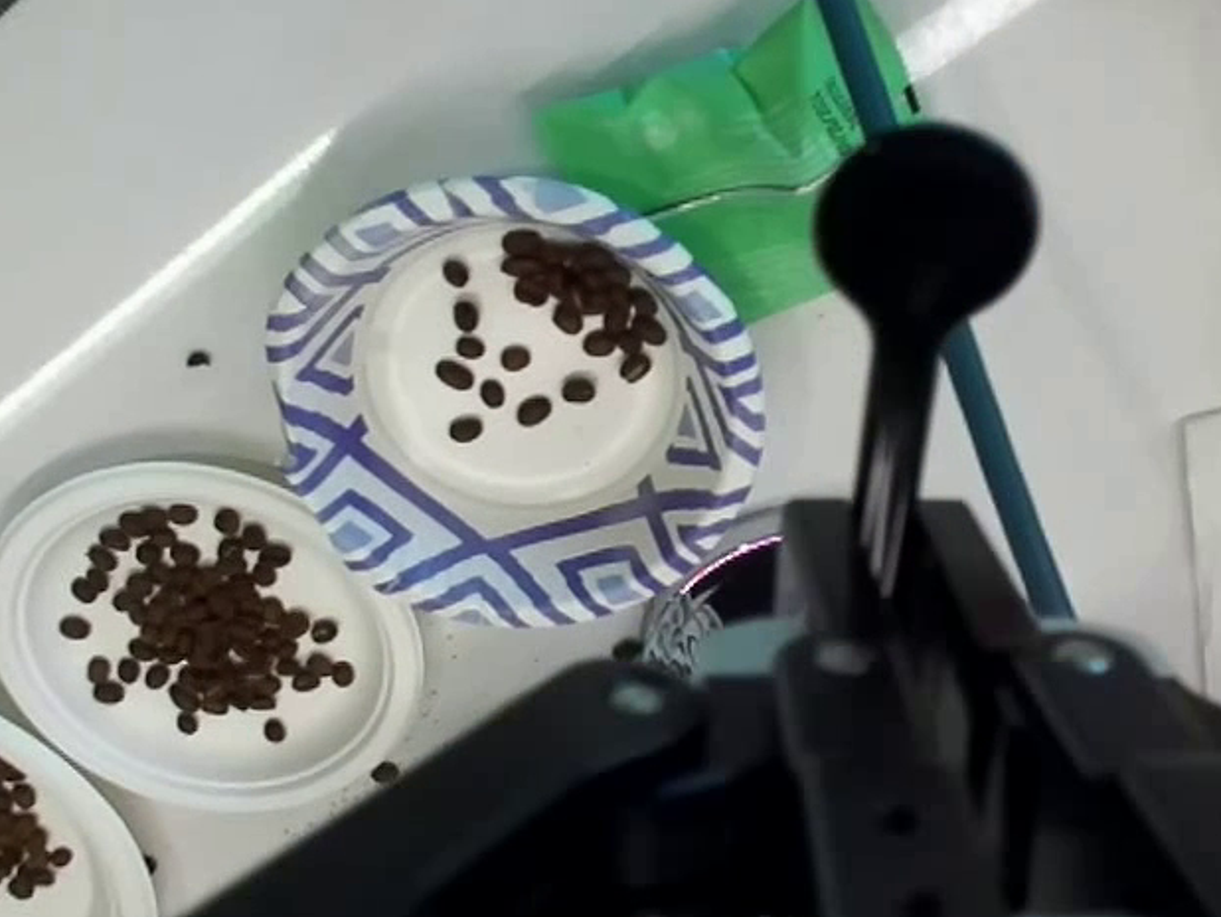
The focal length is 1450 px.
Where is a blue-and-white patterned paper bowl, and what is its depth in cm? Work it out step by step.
Pixel: (524, 528)
Edge pixels: (287, 435), (756, 364)
Apparent span = sqrt((756 - 287)**2 + (435 - 364)**2) = 474 px
Physical span ~ 14.0 cm
Distance from the camera = focal length * physical span / apparent span = 1450 * 14.0 / 474 = 42.8 cm
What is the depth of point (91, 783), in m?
0.54
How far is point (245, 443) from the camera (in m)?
0.47
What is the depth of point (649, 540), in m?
0.45
